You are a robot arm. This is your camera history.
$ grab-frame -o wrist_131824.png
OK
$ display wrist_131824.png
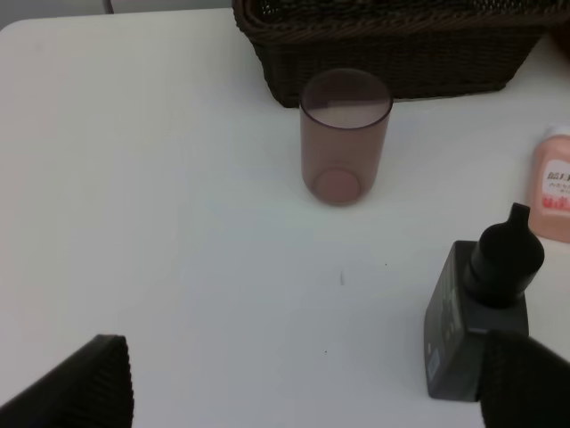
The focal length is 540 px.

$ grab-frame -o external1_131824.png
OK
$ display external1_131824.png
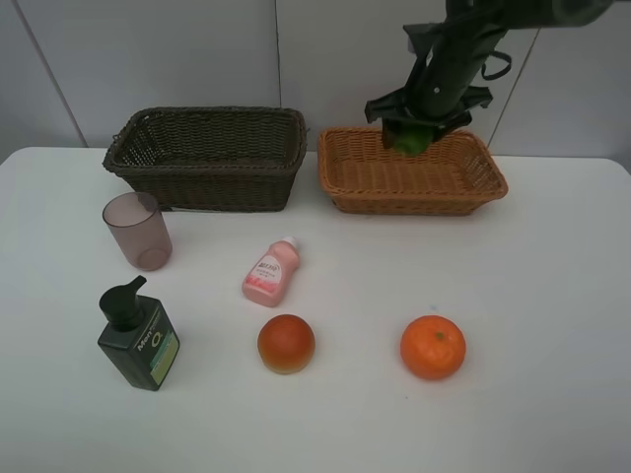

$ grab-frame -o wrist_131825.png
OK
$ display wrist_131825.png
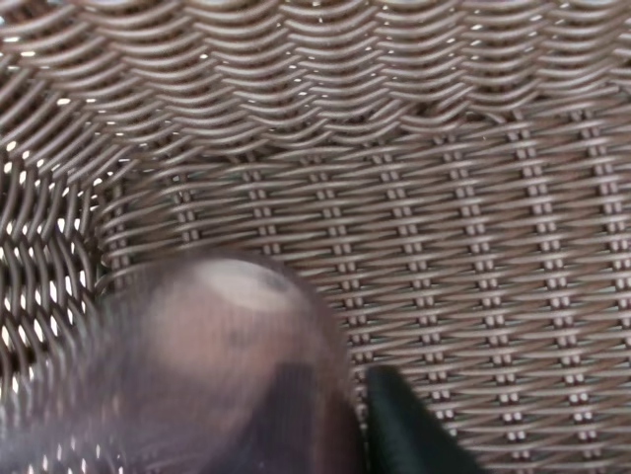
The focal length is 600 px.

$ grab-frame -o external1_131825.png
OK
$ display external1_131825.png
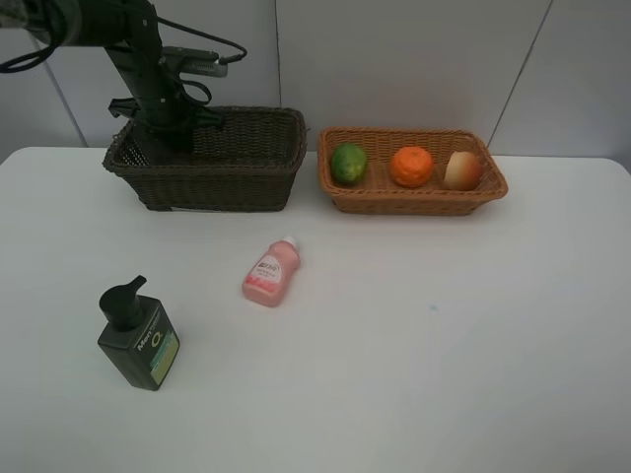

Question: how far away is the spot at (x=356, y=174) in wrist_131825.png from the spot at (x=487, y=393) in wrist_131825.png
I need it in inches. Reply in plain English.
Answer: Roughly 4.1 inches.

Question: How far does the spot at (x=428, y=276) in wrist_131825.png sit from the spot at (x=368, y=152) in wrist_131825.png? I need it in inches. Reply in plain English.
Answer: Straight line: 2.2 inches.

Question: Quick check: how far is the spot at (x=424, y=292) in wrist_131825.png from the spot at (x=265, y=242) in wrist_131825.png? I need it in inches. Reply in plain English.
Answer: 2.7 inches or so.

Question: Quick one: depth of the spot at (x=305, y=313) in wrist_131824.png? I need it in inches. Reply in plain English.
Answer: Its depth is about 14.9 inches.

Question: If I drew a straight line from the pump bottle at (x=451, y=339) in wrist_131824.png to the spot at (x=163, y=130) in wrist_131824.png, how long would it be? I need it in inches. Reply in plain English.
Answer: Straight line: 13.0 inches.

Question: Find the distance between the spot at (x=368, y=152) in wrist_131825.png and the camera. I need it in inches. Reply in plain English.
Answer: Estimated at 9.8 inches.

